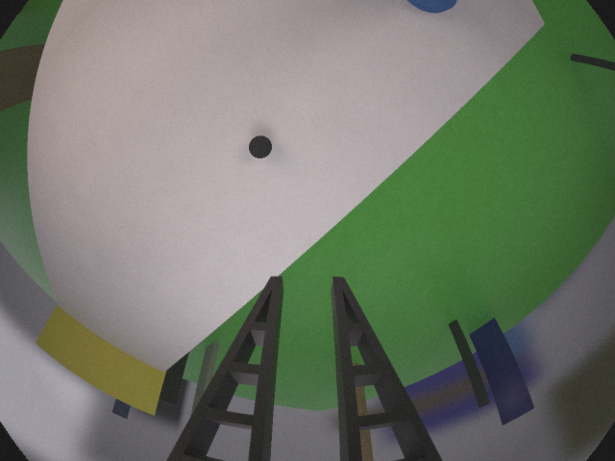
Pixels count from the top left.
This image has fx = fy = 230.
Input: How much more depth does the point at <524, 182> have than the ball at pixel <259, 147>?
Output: around 765 millimetres
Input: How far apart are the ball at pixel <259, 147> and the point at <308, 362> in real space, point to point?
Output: around 2613 millimetres
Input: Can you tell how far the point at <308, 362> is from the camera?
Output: around 2300 millimetres
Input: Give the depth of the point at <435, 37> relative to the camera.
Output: around 190 millimetres
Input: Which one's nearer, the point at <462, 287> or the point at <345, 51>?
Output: the point at <345, 51>
